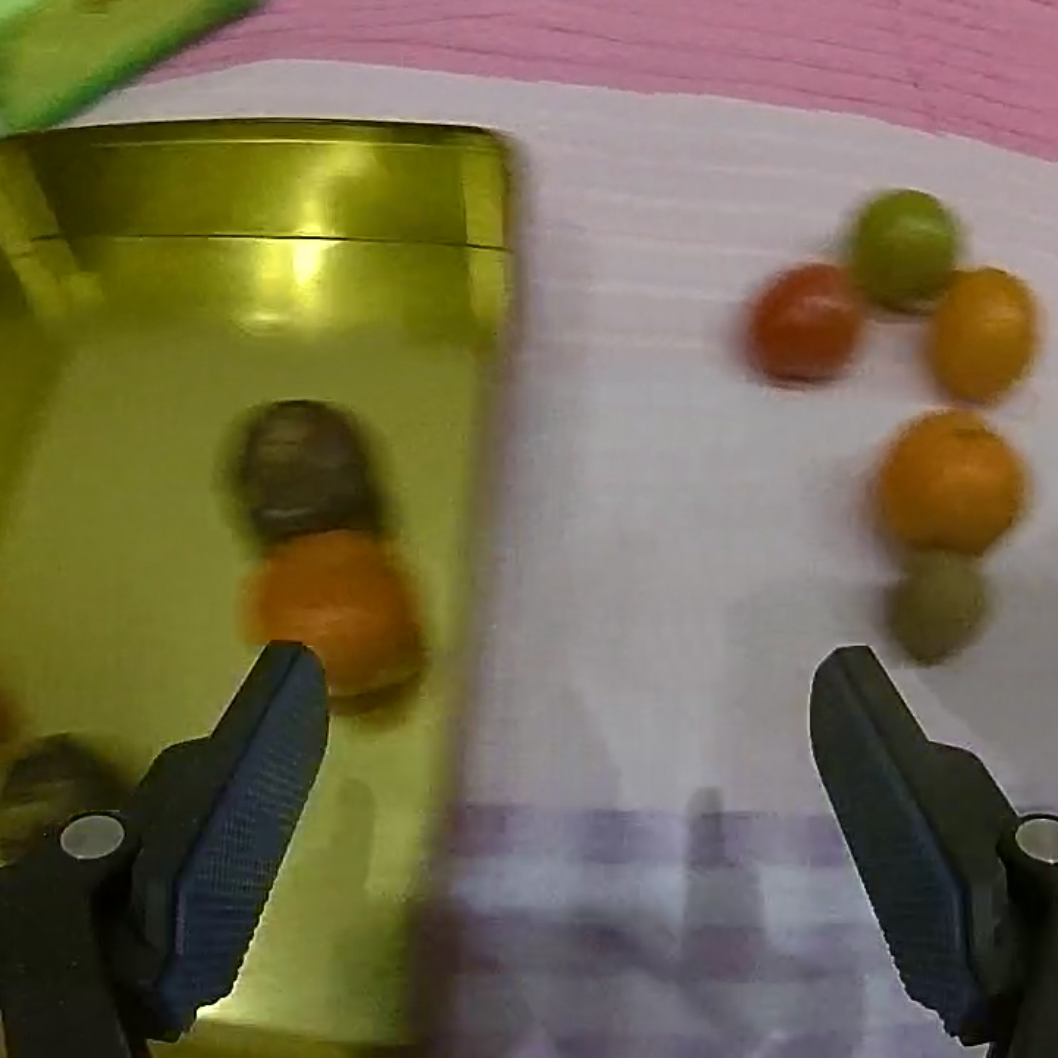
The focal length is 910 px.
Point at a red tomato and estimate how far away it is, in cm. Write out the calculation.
Position in the image: (809, 316)
Edge pixels: (746, 322), (863, 322)
Size in the image = 863 − 746 = 117 px
Physical size ≈ 3.2 cm
Depth = focal length × physical size ÷ size in the image = 910 × 3.2 ÷ 117 = 24.9 cm
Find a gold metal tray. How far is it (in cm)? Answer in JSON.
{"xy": [11, 480], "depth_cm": 22.1}
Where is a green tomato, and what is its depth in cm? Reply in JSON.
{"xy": [907, 242], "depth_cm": 24.6}
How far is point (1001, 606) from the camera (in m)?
0.214
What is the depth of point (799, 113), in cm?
31.7
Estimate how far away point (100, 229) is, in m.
0.266
